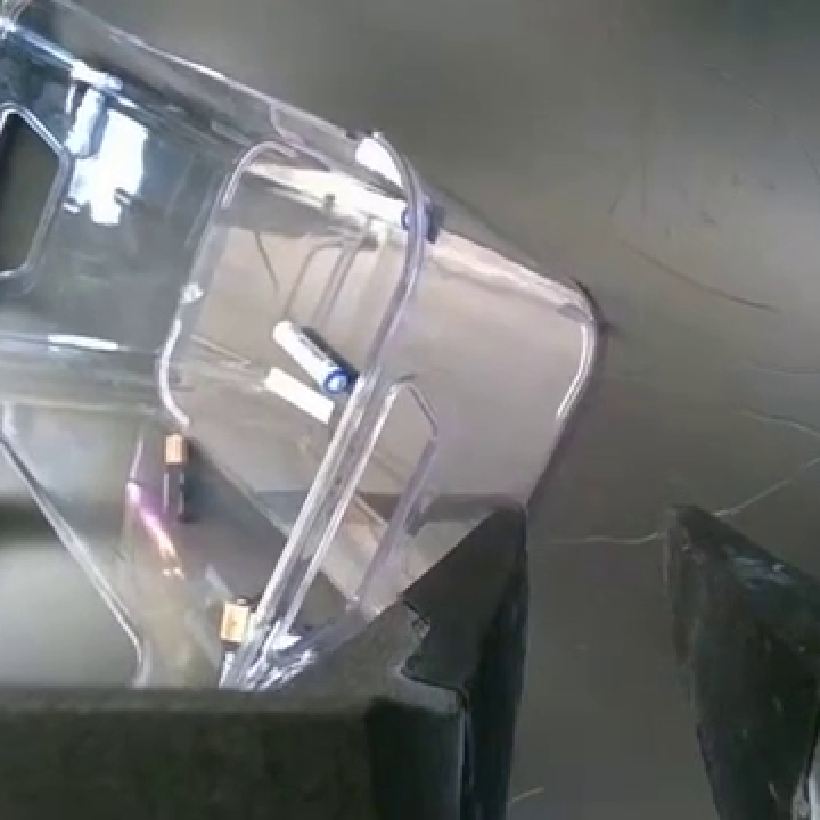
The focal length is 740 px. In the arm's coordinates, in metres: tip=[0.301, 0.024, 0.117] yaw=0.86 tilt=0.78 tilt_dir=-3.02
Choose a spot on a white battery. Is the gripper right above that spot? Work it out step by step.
White battery: pixel (322, 367)
Going straight down, the gripper lands at: (809, 532)
Error right in the picture: about -0.183 m
Error up in the picture: about 0.064 m
Picture right, in the arm's axes = (cos(yaw), sin(yaw)) = (cos(0.86), sin(0.86)) = (0.652, 0.758)
Picture up, in the arm's axes = (-sin(yaw), cos(yaw)) = (-0.758, 0.652)
Move = error right * picture right + error up * picture up = -0.183 * (0.652, 0.758) + 0.064 * (-0.758, 0.652) = (-0.168, -0.097) m
Goal = tip + move = (0.301, 0.024) + (-0.168, -0.097) = (0.133, -0.073) m
Distance to move = sqrt((-0.168)^2 + (-0.097)^2) = 0.194 m
Lined up (within 0.02 m)? 0.194 >= 0.02, so no
